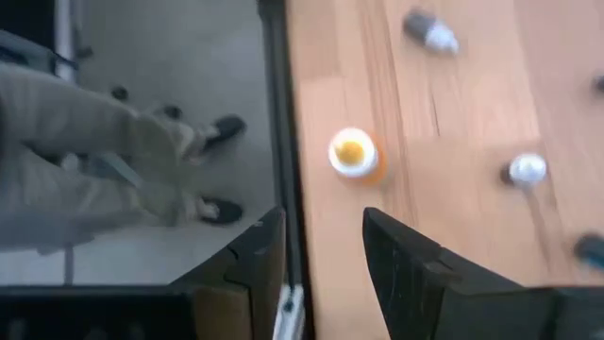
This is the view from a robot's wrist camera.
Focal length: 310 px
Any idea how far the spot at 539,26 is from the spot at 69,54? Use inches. Around 85.9 inches
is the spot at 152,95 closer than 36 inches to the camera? No
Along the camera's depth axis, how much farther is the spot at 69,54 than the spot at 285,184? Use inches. Around 55.9 inches
